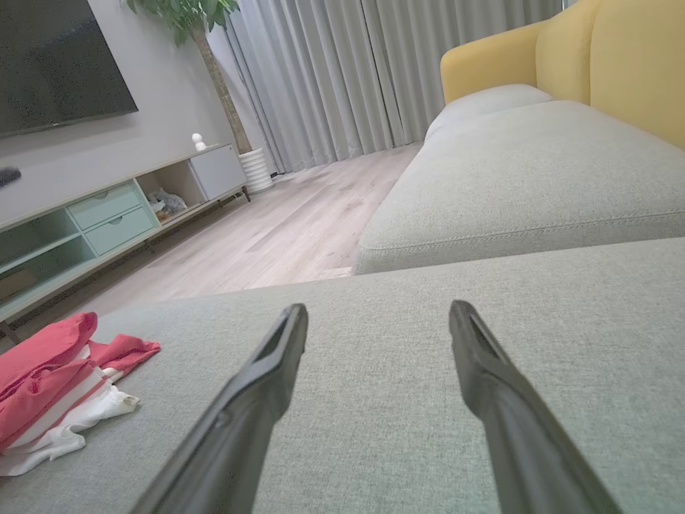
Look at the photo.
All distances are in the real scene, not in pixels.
pixel x=43, y=93 to pixel x=509, y=450 dist: 2.73 m.
pixel x=138, y=268 to pixel x=648, y=255 dist: 2.44 m.
pixel x=432, y=287 to pixel x=0, y=83 dist: 2.53 m.
